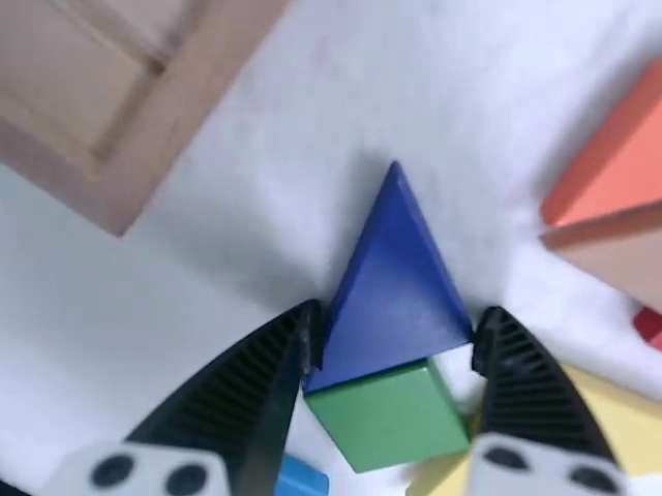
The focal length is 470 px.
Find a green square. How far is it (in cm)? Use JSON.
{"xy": [391, 417], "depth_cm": 12.1}
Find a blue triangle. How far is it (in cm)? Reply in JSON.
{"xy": [398, 314], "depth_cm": 10.7}
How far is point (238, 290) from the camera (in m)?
0.11
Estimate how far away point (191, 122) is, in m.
0.09
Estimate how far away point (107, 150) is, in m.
0.09
